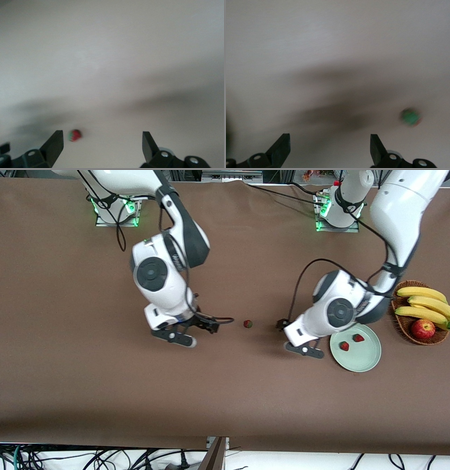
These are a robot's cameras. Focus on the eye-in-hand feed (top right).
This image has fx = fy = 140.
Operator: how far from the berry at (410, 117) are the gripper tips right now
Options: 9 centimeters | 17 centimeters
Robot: 17 centimeters
